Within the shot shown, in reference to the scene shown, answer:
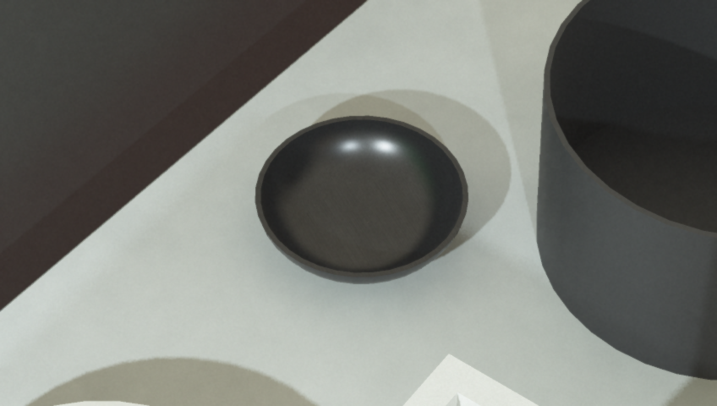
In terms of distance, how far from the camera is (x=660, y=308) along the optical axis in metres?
1.09

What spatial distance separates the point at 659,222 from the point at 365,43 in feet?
0.97

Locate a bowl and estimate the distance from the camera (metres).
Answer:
(361,199), 1.202 metres

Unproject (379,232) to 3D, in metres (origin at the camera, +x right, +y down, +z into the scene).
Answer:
(0.011, 0.016, 1.187)

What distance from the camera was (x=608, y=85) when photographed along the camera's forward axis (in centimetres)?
121.2

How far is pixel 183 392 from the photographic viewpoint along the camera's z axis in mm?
1123

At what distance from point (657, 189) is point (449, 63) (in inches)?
5.89

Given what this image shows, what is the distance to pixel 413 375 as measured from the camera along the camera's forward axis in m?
1.13

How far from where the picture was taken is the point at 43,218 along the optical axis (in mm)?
1260

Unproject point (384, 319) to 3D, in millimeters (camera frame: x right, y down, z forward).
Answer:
(14, 61, 1153)

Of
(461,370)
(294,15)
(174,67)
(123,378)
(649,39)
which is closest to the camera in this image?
(461,370)

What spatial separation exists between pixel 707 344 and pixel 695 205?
117 millimetres

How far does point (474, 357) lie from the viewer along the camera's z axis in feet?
3.73

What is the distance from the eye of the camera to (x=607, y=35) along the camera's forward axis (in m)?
1.18

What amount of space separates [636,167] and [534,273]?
93 mm

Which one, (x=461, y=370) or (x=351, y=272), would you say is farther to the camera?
(x=351, y=272)

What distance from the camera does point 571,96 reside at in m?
1.18
